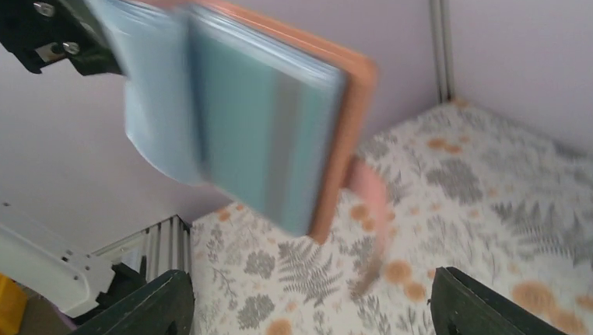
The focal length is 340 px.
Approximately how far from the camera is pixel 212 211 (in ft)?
2.688

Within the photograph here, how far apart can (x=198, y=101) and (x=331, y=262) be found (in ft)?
1.508

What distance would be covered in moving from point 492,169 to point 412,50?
335 mm

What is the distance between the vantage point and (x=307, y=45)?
0.353 feet

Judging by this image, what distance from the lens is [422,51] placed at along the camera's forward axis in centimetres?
76.8

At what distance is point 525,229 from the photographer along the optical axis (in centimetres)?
47.8

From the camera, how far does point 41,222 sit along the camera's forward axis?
0.718m

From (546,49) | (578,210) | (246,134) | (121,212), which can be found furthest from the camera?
(121,212)

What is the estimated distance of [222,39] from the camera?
114 mm

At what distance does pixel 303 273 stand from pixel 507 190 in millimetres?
369

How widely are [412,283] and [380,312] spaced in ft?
0.207

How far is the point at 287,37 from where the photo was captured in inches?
4.31

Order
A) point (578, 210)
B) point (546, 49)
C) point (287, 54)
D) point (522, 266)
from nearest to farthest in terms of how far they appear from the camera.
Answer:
point (287, 54) → point (522, 266) → point (578, 210) → point (546, 49)

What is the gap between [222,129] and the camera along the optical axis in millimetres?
143

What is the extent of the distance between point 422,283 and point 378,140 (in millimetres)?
384

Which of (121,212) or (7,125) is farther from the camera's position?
(121,212)

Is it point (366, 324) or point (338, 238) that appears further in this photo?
point (338, 238)

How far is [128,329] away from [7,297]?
32.36 inches

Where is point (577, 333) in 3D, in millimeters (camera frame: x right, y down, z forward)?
(316, 187, 360)

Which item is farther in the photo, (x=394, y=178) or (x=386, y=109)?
(x=386, y=109)

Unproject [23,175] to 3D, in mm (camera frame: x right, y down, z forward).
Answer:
(-530, 15, 663)

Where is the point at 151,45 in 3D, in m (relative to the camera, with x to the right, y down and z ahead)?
(-0.051, -0.043, 0.118)

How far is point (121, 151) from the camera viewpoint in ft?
2.270
